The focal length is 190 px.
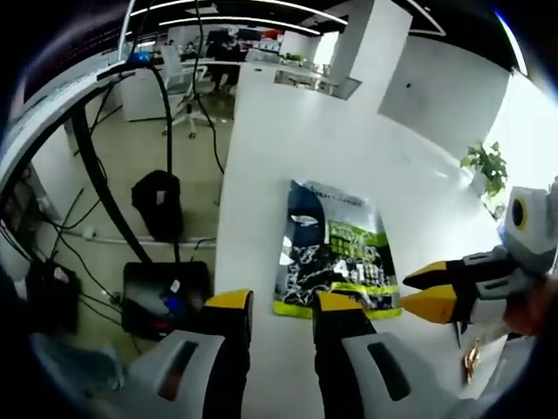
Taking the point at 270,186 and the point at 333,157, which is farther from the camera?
the point at 333,157

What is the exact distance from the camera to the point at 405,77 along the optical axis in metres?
2.02

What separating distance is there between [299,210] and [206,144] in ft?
5.55

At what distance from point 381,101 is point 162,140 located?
305.1cm

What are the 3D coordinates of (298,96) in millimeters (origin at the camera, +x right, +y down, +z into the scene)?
(59, -409, 582)

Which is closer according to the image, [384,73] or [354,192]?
[354,192]

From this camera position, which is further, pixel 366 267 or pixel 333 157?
pixel 333 157

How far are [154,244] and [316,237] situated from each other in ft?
3.30

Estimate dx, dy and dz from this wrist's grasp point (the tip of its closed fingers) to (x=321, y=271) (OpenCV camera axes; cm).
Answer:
(3.5, 0.1, 2.1)

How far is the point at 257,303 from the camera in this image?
11.9 cm

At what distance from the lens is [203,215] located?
41.44 inches

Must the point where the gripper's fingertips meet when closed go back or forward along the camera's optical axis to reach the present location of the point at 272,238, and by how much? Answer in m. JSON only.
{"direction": "forward", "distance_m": 0.035}

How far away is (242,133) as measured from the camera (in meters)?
0.28

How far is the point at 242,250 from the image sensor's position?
0.478ft

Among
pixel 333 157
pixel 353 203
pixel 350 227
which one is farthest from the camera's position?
pixel 333 157

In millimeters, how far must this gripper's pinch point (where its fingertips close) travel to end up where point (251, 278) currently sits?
22

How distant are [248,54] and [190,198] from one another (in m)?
2.79

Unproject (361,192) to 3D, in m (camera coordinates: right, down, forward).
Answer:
(0.109, -0.023, 0.239)

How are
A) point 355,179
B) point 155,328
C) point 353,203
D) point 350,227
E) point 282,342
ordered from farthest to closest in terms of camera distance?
1. point 155,328
2. point 355,179
3. point 353,203
4. point 350,227
5. point 282,342

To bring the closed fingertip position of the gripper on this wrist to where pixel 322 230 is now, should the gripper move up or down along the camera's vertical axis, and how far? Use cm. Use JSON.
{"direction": "up", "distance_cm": 3.0}

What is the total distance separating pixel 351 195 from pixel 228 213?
0.505 ft

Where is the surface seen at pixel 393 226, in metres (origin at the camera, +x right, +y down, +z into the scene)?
(0.143, 0.022, 0.207)

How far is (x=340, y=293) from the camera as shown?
0.13 m

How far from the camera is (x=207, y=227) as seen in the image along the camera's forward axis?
3.289ft

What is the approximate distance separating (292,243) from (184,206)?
3.616 ft

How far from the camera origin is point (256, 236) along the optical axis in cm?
15.8

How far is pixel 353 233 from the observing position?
7.12 inches
